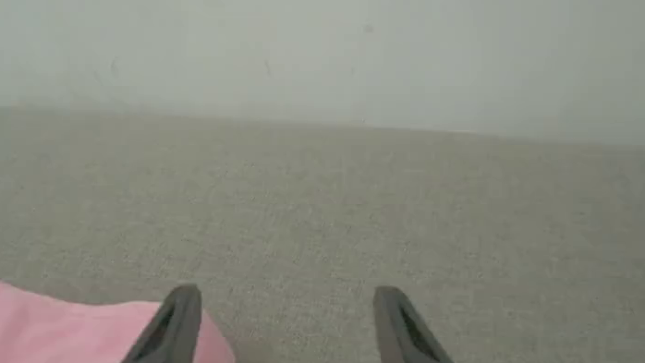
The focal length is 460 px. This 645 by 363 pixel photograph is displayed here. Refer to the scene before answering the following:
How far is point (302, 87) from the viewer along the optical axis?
621 millimetres

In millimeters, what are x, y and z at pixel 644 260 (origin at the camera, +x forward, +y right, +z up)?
(286, 198, -48)

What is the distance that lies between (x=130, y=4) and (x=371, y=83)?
317 mm

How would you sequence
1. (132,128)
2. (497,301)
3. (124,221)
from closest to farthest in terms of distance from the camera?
(497,301), (124,221), (132,128)

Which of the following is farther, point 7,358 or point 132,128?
point 132,128

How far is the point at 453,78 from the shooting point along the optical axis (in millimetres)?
583

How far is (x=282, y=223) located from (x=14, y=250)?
197mm

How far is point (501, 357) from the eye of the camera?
22.6cm

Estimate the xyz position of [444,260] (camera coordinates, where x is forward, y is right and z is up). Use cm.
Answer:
(28.9, 7.7, -5.0)

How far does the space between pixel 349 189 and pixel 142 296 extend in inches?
6.91

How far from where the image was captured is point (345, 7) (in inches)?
22.38

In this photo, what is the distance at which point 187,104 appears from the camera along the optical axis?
26.09 inches

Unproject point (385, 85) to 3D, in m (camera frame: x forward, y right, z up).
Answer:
(0.601, 0.076, 0.114)

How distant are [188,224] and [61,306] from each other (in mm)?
117

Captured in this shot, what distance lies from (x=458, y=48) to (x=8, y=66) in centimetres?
62.6

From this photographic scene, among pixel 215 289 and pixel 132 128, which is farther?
pixel 132 128

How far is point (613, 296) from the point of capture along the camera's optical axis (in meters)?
0.26

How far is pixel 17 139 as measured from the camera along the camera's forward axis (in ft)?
1.65

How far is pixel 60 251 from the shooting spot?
311 mm

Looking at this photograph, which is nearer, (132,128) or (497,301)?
(497,301)

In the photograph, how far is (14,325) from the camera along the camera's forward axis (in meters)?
0.22

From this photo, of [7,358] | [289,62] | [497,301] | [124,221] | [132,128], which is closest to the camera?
[7,358]

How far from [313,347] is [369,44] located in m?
0.43
